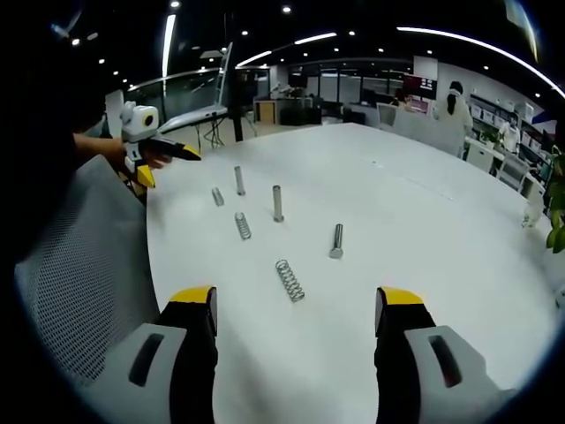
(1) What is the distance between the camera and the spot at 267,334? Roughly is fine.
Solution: Somewhere near 0.15 m.
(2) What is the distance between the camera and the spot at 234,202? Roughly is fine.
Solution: Somewhere near 0.35 m.
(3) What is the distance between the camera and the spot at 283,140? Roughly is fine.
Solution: Somewhere near 0.72 m.
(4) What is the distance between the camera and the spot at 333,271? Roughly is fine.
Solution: Somewhere near 0.21 m.
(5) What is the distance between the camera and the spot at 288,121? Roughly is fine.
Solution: Somewhere near 4.67 m.
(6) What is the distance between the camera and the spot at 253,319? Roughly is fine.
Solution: Somewhere near 0.16 m.
